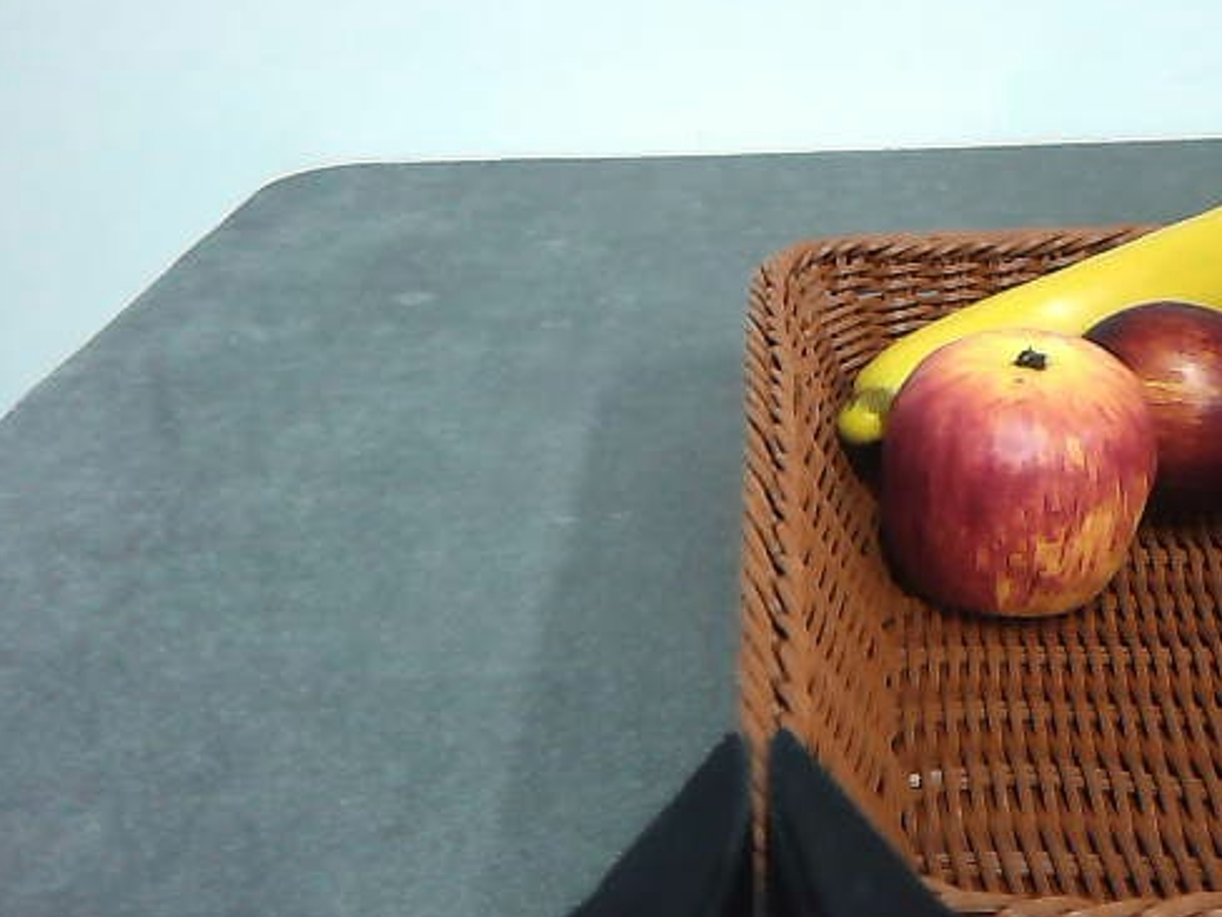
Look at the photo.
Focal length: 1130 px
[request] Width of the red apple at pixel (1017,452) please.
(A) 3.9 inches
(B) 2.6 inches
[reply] B
